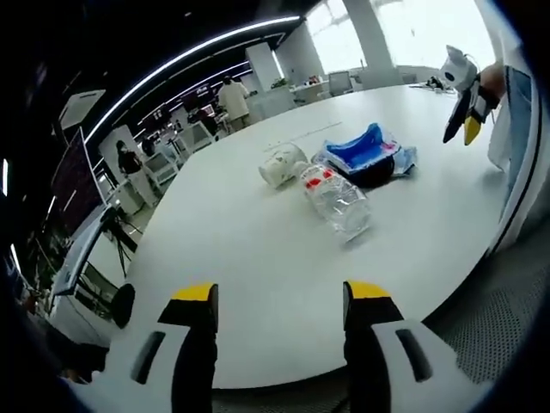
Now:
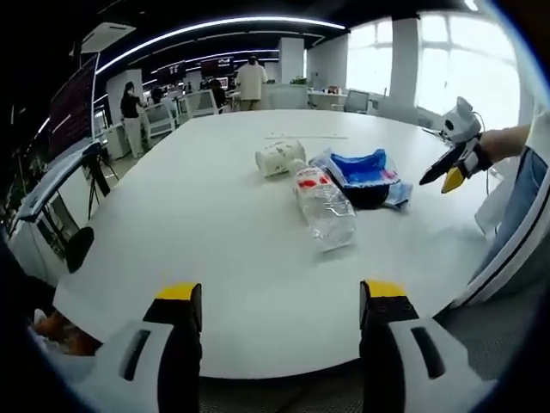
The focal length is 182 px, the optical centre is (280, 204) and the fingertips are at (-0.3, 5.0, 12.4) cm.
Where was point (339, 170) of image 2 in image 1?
[340, 158]
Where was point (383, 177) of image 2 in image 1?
[384, 150]
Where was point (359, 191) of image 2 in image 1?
[365, 172]
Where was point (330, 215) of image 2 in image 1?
[342, 206]
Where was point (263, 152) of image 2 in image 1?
[265, 166]
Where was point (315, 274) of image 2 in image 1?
[343, 264]
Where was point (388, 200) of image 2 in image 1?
[395, 171]
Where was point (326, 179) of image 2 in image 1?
[330, 172]
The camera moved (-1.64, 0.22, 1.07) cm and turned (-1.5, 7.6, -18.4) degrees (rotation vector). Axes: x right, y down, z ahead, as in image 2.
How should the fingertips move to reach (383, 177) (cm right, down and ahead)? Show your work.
Same point in image 1: (384, 150)
Lens distortion: too large to triangulate
Estimated depth ~ 28.9 cm
Right of the camera ~ 18.7 cm
Down from the camera ~ -4.9 cm
Offset = (right, down, depth) - fingertips = (18.7, -4.9, 28.9) - (-0.3, 5.0, 12.4) = (19.0, -9.9, 16.5) cm
Is that point where the fingertips would close? no
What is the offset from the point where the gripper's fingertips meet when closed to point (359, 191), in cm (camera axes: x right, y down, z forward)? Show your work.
Same point in image 1: (365, 172)
Lens distortion: too large to triangulate
Estimated depth ~ 27.5 cm
Right of the camera ~ 12.8 cm
Down from the camera ~ -2.1 cm
Offset = (right, down, depth) - fingertips = (12.8, -2.1, 27.5) - (-0.3, 5.0, 12.4) = (13.1, -7.1, 15.1) cm
Is that point where the fingertips would close? no
